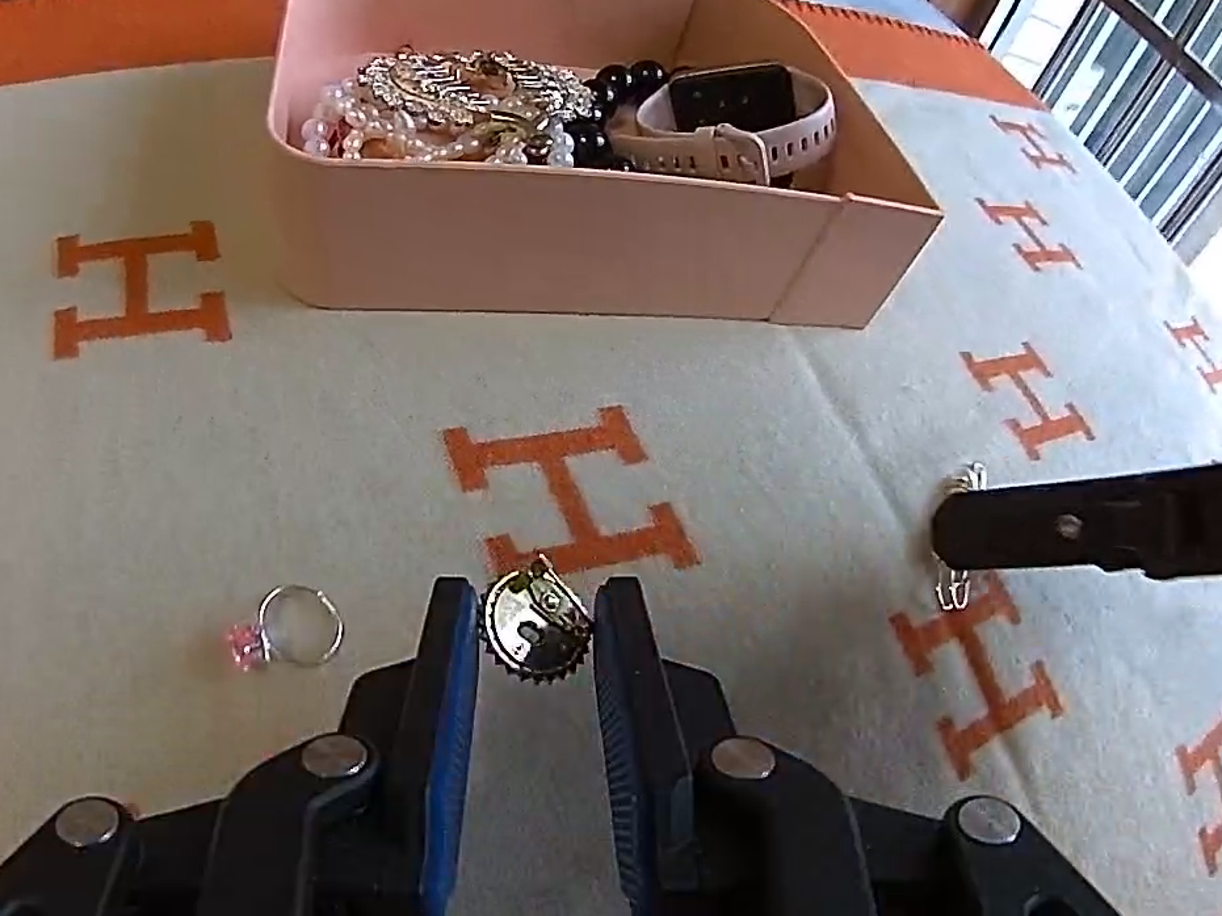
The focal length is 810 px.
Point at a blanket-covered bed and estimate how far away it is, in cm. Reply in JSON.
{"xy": [265, 432], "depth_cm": 17.3}
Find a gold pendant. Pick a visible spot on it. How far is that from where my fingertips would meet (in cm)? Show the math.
Where the fingertips would meet: at (519, 612), depth: about 13.1 cm
Gold pendant: at (534, 638), depth: about 12.7 cm
Forward = object depth - fingertip depth = 12.7 - 13.1 = -0.4 cm
Right of the fingertips: about 0.2 cm
Down from the fingertips: about 0.4 cm
Straight-line distance = sqrt(forward^2 + right^2 + down^2) = sqrt((-0.4)^2 + 0.2^2 + 0.4^2) = 0.6 cm
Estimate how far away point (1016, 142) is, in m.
0.361
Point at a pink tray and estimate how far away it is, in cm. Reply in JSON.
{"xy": [593, 268], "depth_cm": 19.9}
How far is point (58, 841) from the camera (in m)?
0.062
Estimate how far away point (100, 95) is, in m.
0.233
